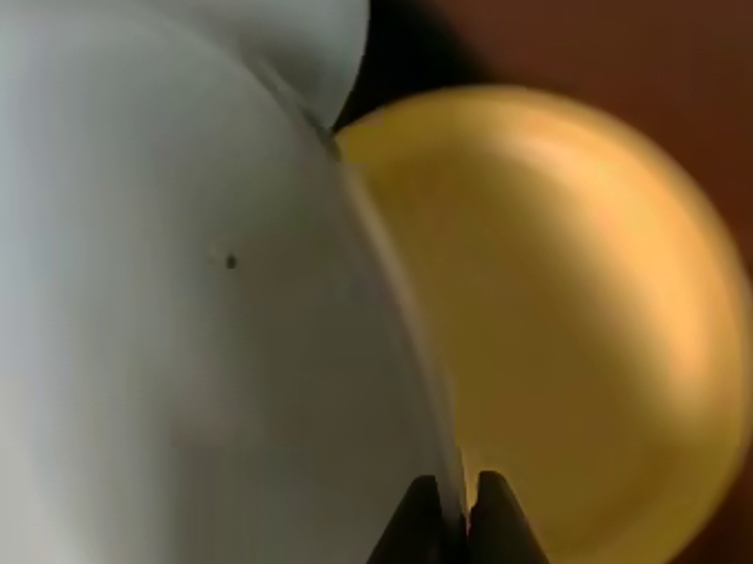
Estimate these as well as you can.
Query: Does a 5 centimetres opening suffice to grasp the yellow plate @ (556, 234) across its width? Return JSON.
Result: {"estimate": false}
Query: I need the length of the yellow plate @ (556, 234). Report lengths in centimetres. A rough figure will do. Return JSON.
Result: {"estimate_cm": 19}
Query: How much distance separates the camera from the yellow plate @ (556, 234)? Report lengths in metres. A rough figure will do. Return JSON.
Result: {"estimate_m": 0.29}
